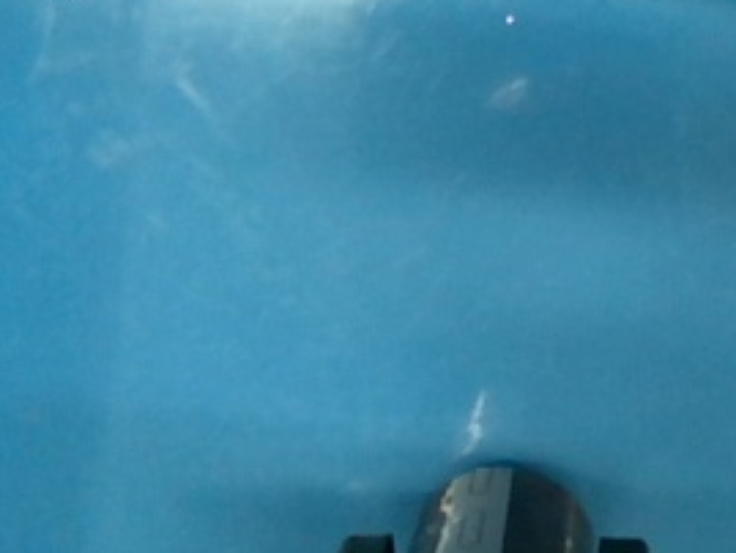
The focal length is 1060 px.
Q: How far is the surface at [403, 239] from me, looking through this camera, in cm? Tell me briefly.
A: Along the camera's viewing axis, the surface at [403, 239] is 16.8 cm out.
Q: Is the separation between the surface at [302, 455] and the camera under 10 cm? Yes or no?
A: no
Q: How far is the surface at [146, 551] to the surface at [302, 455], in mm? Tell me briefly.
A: The surface at [146, 551] and the surface at [302, 455] are 32 mm apart.
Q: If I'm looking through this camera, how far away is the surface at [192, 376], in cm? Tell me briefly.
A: From where the picture was taken, the surface at [192, 376] is about 17.9 cm away.
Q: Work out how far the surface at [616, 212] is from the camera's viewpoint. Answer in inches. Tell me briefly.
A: Seen from the camera, the surface at [616, 212] lies at a depth of 6.3 in.
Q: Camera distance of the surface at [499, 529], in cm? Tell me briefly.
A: From where the picture was taken, the surface at [499, 529] is about 15.5 cm away.
